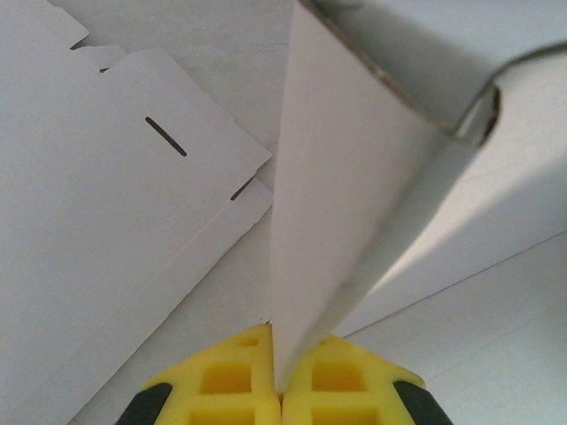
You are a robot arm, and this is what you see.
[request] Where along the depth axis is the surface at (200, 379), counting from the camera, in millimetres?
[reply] 66mm.
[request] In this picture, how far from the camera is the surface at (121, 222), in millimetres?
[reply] 229mm.
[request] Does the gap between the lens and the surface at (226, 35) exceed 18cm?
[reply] Yes.
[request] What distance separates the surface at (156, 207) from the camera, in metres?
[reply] 0.237m.
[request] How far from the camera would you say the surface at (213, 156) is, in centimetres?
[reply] 25.6cm.
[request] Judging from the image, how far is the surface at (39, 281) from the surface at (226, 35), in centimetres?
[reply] 24.2cm.
